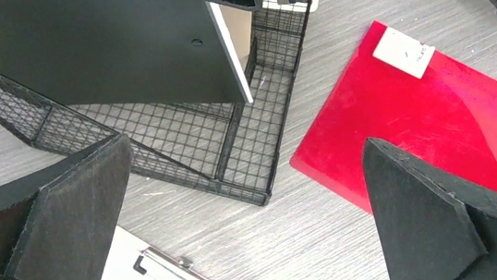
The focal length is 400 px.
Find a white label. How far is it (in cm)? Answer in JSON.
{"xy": [400, 51], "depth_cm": 55.6}
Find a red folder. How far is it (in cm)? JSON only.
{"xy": [452, 115], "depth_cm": 52.2}
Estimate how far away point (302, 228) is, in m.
0.459
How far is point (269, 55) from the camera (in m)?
0.557
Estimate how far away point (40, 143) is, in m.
0.493
